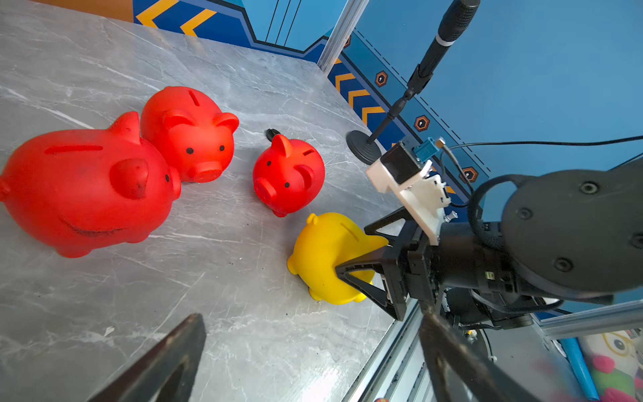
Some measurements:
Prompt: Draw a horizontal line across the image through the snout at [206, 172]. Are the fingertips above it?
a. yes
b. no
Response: b

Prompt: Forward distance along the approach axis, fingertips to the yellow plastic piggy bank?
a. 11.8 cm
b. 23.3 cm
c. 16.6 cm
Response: c

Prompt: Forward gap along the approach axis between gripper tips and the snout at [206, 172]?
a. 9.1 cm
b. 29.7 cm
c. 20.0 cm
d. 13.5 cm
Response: c

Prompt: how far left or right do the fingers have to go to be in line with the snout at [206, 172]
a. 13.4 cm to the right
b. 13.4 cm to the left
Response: b

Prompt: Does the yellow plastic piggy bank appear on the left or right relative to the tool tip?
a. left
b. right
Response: b

